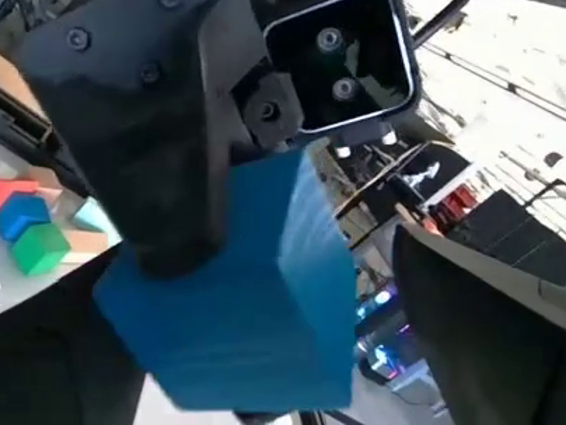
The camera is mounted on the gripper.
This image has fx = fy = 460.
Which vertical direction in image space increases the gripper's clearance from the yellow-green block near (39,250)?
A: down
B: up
B
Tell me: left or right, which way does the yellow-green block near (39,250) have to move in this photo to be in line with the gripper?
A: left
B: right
B
